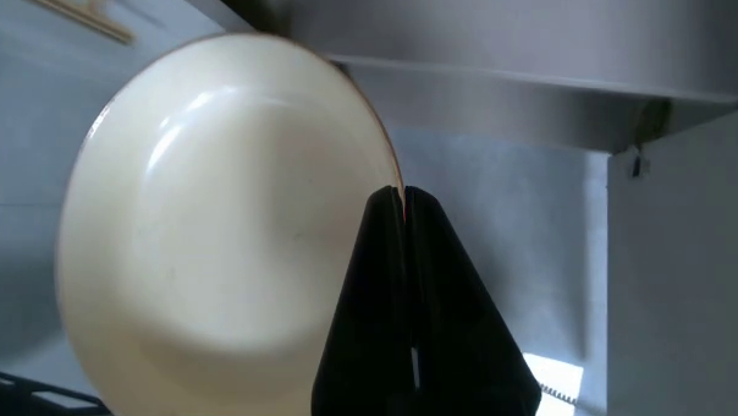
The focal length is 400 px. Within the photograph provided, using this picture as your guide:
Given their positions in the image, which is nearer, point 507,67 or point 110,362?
point 110,362

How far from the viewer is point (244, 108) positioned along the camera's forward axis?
0.165 m

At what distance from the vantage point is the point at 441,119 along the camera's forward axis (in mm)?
674

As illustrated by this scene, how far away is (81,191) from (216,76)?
0.073 m

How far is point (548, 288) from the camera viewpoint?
2.433ft

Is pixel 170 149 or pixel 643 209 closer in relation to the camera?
pixel 170 149

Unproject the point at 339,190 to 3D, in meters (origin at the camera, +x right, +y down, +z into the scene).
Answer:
(-0.011, -0.007, 0.154)

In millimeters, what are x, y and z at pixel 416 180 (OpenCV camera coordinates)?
(93, -54, 784)

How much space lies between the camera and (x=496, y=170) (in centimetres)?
74.3

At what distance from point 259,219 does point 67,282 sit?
0.078m

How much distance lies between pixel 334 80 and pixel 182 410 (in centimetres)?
13.6

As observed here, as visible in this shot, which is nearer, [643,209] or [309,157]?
[309,157]

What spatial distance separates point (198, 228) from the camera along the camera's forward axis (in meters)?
0.171

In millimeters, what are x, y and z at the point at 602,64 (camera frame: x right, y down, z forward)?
(217, -133, 365)

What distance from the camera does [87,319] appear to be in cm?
15.7

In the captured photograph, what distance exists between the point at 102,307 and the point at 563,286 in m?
0.750

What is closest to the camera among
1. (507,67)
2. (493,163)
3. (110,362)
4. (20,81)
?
(110,362)

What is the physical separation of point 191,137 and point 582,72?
1.154 feet

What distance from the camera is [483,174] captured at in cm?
74.9

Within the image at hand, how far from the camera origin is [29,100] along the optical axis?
0.556 m

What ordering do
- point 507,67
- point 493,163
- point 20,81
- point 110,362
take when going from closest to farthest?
point 110,362
point 507,67
point 20,81
point 493,163

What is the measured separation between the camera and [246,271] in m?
0.166

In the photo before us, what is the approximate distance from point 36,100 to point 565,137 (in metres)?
0.790
